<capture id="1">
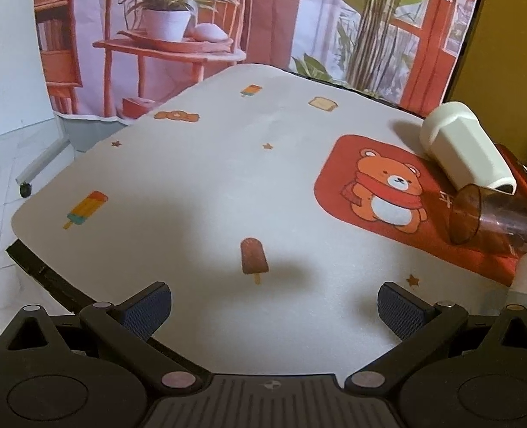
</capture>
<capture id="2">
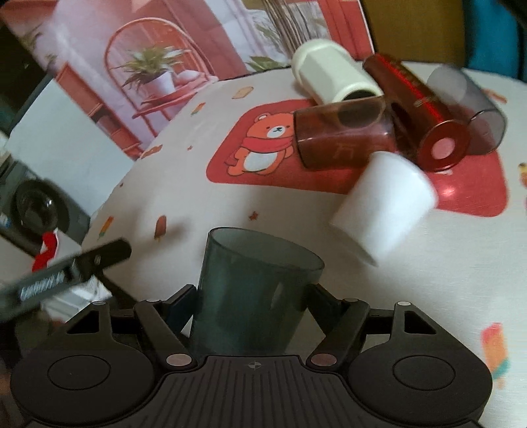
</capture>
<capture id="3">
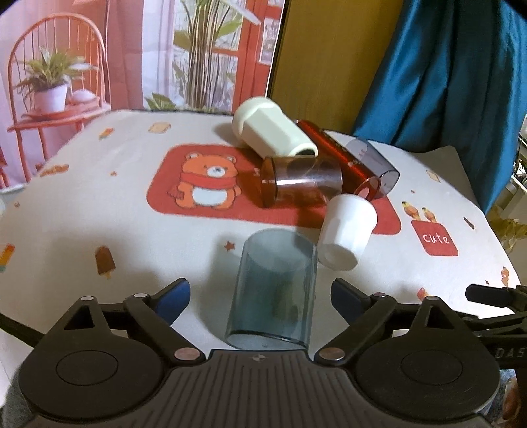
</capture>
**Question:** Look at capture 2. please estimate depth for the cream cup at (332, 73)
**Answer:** ~0.223m.

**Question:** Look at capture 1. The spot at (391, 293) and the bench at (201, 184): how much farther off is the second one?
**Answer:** ~0.189m.

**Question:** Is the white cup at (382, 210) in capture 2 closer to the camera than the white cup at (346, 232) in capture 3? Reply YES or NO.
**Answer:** YES.

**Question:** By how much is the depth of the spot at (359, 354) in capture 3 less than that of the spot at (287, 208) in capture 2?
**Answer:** 0.182m.

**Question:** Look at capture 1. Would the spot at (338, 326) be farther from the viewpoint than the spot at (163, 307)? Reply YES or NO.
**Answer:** YES.

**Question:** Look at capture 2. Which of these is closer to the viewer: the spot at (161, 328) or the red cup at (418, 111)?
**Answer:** The spot at (161, 328).

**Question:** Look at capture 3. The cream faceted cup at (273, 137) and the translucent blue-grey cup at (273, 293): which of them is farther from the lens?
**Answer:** The cream faceted cup.

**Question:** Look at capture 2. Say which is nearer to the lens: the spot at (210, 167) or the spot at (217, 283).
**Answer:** The spot at (217, 283).

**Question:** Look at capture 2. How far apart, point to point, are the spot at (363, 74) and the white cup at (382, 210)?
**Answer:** ~0.174m.

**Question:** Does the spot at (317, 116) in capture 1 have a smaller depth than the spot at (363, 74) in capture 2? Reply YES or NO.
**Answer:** NO.

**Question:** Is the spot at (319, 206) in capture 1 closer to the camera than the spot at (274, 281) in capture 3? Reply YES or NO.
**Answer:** NO.

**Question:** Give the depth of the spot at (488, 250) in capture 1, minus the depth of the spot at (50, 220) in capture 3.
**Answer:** 0.038m.

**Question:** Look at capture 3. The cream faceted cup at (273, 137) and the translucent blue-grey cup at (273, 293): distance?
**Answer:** ~0.242m.

